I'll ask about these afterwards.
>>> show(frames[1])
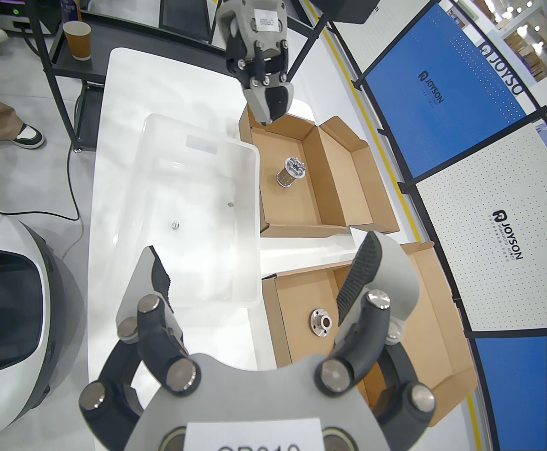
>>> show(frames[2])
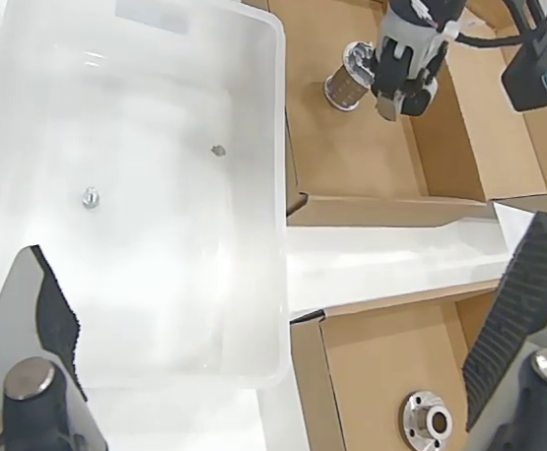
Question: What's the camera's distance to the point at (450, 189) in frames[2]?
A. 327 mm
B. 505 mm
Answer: B.

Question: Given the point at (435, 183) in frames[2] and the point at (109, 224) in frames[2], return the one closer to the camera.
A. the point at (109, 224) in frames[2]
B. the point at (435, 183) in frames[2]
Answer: A.

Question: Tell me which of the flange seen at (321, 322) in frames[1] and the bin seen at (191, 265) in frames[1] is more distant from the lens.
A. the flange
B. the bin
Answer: A.

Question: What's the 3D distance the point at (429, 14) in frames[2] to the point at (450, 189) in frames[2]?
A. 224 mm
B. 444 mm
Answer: A.

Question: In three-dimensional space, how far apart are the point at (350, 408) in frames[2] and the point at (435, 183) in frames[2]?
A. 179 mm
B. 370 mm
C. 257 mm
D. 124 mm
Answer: C.

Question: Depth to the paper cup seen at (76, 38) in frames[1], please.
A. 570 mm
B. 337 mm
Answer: A.

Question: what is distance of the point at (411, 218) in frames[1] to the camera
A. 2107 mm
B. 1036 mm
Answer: A.

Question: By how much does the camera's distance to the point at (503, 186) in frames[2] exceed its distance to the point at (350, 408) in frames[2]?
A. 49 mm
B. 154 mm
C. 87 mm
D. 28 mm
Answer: B.

